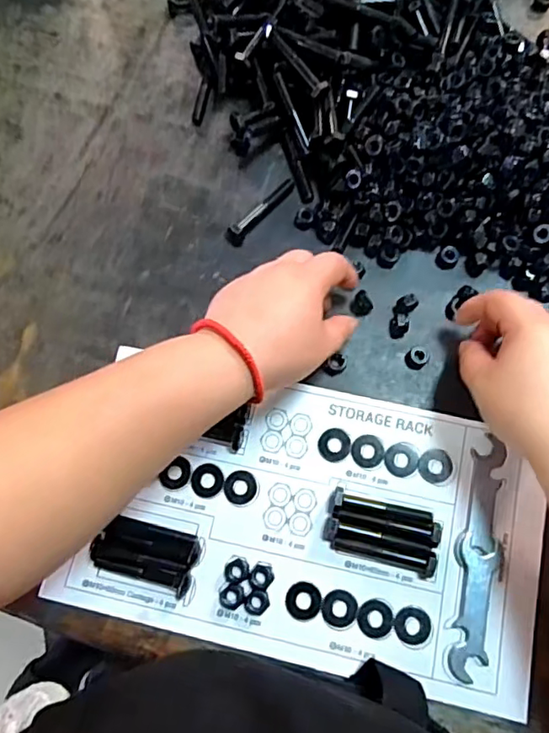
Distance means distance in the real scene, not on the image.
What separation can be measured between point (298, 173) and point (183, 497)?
28.4 centimetres

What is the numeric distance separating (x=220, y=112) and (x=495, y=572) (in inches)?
17.20

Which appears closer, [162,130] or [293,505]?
[293,505]

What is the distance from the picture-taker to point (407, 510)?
40.7 centimetres

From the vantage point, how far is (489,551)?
39.9cm

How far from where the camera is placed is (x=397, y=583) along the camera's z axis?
39.8 cm

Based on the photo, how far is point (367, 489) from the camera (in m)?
0.415

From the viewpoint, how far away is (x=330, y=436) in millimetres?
427

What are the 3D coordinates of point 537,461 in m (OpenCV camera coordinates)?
(0.156, 0.056, 0.336)

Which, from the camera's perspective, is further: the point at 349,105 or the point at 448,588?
the point at 349,105

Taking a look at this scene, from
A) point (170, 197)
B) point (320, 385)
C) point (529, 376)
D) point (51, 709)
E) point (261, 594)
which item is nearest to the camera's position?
point (51, 709)

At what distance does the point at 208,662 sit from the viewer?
292 mm

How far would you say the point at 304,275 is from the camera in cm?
37.5

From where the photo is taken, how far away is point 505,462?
41.6cm

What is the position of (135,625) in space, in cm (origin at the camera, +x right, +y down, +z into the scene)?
(-9.7, 18.2, 40.0)

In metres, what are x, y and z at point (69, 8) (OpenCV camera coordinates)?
(-0.200, -0.349, 0.553)

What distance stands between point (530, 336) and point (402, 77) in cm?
27.6

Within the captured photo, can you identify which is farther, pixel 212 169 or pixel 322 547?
pixel 212 169

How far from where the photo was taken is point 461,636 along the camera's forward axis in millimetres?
385

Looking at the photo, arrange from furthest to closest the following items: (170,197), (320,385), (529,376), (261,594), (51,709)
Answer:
(170,197), (320,385), (261,594), (529,376), (51,709)

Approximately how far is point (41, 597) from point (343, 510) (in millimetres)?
221

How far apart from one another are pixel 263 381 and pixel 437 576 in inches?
7.41

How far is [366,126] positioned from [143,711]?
17.02 inches
